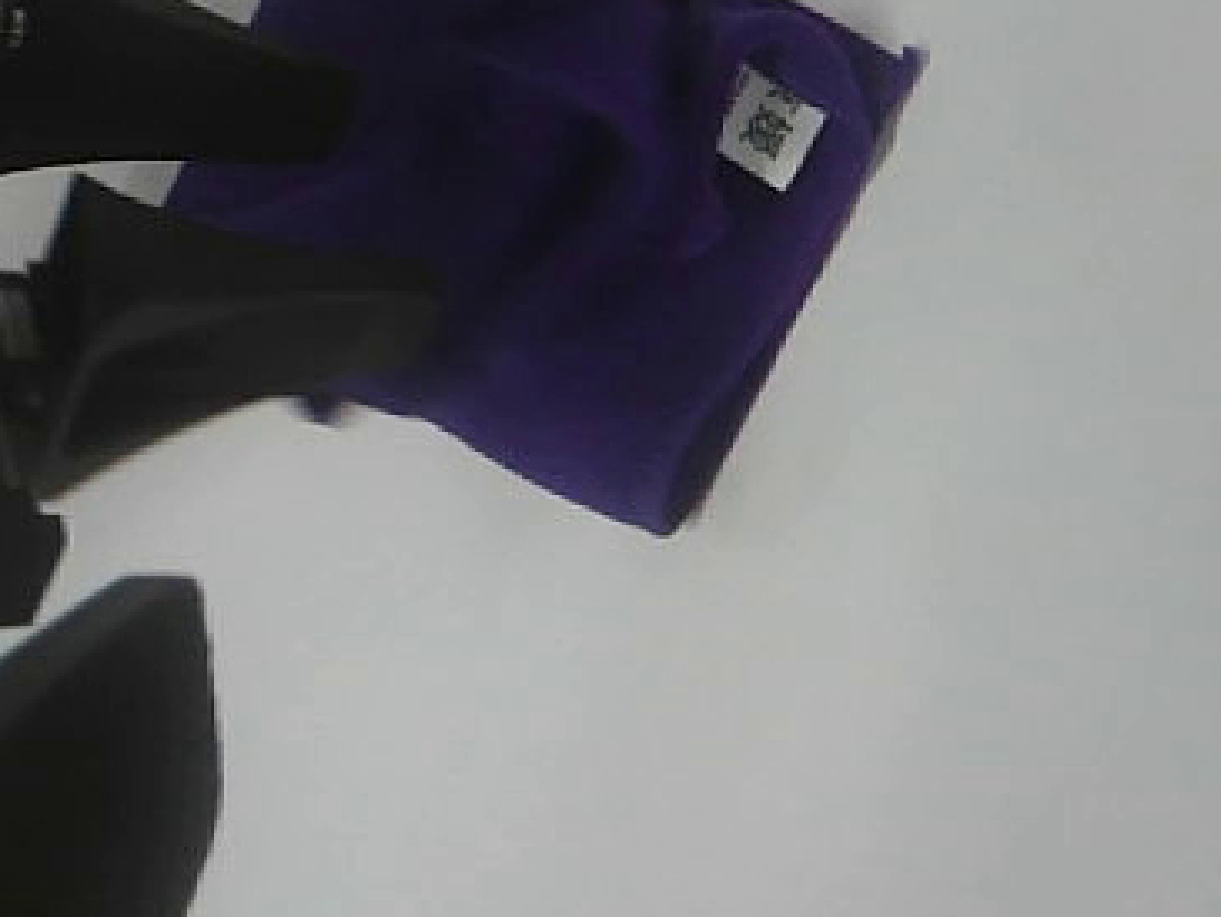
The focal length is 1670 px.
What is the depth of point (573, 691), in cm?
38.9
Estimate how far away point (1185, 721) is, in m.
0.357
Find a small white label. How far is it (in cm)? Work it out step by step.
Location: (771, 128)
Edge pixels: (730, 108), (805, 153)
Apparent size = √((805 - 730)² + (153 - 108)²) = 87 px
Real size ≈ 2.0 cm
Depth = focal length · real size / apparent size = 1670 · 2.0 / 87 = 38.4 cm
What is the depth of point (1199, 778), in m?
0.355
